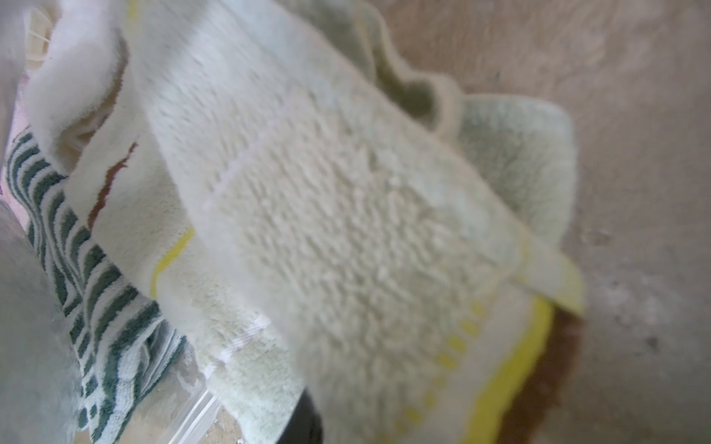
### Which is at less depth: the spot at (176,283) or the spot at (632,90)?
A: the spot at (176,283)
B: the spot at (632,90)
B

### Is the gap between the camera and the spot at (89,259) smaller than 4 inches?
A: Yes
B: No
B

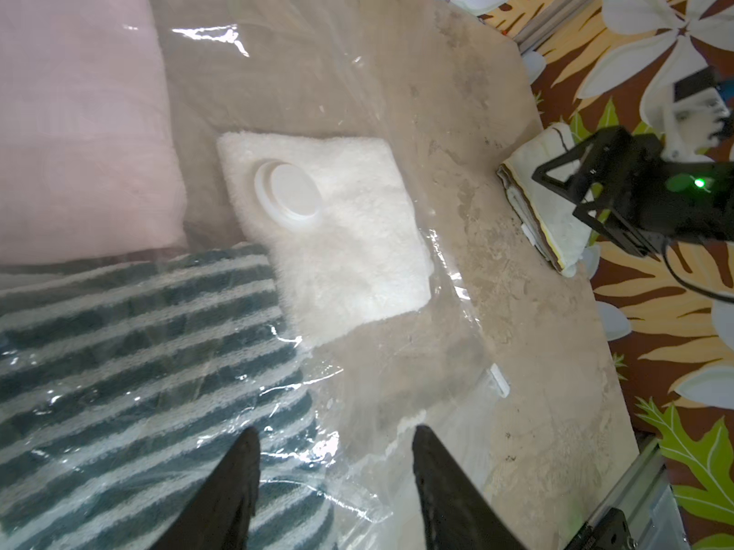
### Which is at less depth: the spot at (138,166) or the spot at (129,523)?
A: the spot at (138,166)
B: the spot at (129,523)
B

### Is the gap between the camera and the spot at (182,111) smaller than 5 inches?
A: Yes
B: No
B

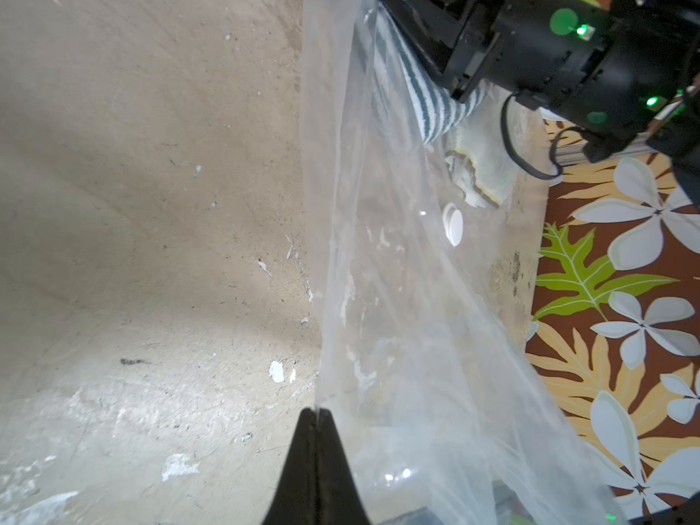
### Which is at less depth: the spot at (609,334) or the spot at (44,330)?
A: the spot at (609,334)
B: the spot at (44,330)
B

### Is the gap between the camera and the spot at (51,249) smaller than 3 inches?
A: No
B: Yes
A

